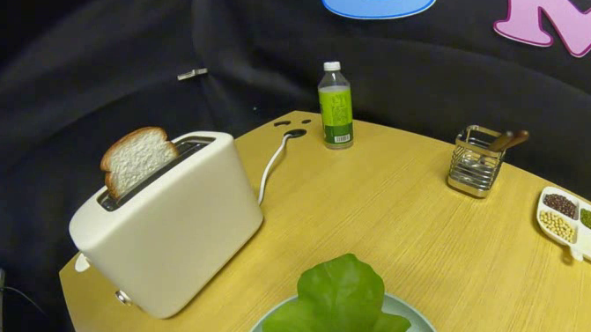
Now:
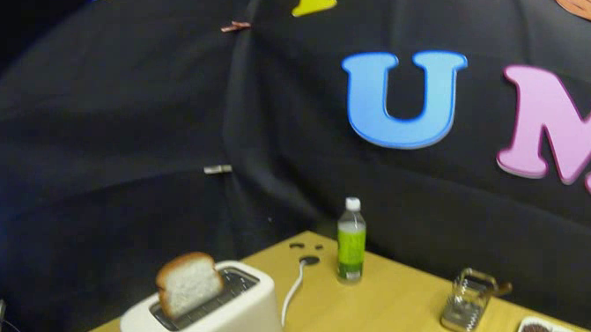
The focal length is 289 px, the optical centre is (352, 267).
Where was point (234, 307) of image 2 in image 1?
[180, 169]
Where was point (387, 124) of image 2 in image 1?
[366, 1]
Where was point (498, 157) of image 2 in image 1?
[496, 25]
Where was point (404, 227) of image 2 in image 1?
[400, 96]
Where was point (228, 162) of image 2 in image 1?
[202, 65]
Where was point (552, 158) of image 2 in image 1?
[556, 33]
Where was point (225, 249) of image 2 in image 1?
hidden
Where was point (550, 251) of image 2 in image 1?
[568, 122]
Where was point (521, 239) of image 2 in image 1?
[533, 105]
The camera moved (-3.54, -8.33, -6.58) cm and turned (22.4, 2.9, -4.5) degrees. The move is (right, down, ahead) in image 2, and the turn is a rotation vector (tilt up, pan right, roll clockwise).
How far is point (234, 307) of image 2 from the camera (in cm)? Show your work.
In image 1: (180, 169)
Lens distortion: too large to triangulate
Depth by eye ≈ 31.6 cm
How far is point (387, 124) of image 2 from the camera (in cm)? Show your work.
In image 1: (366, 1)
Lens distortion: too large to triangulate
Depth by eye ≈ 64.3 cm
